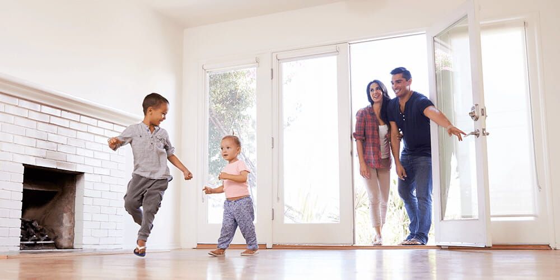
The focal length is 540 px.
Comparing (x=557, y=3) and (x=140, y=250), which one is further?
(x=557, y=3)

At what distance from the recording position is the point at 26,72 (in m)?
3.90

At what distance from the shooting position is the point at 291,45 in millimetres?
5535

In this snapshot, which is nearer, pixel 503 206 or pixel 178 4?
pixel 503 206

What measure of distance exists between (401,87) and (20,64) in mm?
3192

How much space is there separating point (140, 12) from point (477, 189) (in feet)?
11.5

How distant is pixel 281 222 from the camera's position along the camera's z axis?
534 cm

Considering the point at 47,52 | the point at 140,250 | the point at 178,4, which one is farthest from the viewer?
the point at 178,4

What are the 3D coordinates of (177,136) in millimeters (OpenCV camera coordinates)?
(-1094, -39, 5797)

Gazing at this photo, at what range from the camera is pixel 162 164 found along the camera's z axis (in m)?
3.73

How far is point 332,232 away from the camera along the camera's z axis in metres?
5.12

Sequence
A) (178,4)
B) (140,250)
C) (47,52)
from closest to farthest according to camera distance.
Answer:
(140,250)
(47,52)
(178,4)

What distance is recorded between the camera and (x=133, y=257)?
356 cm

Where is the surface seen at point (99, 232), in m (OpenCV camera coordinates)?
(-1.47, 0.76, 4.45)

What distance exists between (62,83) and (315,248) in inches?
102

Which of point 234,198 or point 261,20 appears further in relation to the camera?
point 261,20

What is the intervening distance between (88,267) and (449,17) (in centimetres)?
339

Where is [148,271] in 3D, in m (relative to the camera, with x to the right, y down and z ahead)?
(-0.49, 0.49, 2.02)

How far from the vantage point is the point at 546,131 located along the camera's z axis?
14.7 feet

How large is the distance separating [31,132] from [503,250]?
3.62 metres

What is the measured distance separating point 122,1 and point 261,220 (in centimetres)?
248

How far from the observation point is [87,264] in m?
2.53

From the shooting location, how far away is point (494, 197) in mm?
4531
